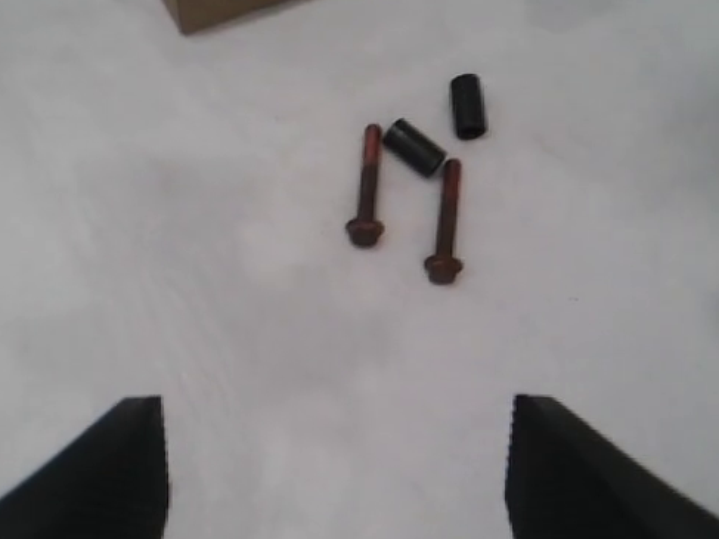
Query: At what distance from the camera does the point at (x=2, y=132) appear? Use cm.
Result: approximately 37.4 cm
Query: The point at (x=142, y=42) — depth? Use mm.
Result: approximately 405 mm
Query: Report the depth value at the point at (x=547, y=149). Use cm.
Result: approximately 42.0 cm
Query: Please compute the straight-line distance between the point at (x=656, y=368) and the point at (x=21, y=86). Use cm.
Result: approximately 36.4 cm
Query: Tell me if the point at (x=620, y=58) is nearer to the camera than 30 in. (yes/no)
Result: yes
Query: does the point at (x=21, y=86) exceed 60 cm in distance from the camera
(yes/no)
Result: no
